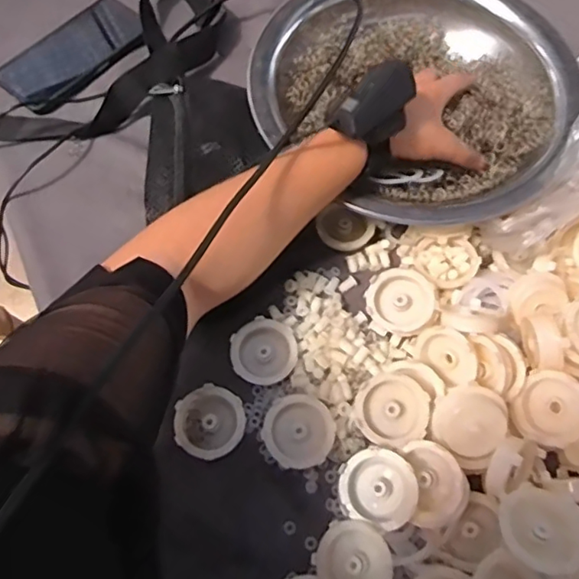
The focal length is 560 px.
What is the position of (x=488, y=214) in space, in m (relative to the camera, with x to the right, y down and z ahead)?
(0.165, -0.062, 0.464)

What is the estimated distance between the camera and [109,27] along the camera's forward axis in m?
0.626

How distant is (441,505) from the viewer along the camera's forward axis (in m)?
0.396

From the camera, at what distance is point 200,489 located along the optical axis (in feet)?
1.417

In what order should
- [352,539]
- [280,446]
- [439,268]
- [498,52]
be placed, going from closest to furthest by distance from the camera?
[352,539] → [280,446] → [439,268] → [498,52]

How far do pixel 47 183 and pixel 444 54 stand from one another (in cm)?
42.2

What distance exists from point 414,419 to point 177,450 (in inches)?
7.26

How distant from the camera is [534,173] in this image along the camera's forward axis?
1.600 feet

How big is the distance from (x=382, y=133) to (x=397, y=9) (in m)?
0.247

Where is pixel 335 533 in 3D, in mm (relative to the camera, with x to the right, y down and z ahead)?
(32, 171, 393)

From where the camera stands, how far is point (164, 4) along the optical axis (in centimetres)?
63.9

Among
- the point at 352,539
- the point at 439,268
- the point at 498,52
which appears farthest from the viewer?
the point at 498,52

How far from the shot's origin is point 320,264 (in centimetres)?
50.9

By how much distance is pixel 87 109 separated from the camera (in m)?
0.584

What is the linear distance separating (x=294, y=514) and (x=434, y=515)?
10.4 cm

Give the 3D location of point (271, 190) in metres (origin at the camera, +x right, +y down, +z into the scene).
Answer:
(-0.013, -0.073, 0.404)

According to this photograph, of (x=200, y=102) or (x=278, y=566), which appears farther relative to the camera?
(x=200, y=102)

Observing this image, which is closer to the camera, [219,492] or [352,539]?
[352,539]

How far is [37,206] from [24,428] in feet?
1.191

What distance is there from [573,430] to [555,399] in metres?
0.027

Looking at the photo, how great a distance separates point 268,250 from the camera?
0.414 metres

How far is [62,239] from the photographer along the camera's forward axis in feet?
1.728

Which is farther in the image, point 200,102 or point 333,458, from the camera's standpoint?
point 200,102
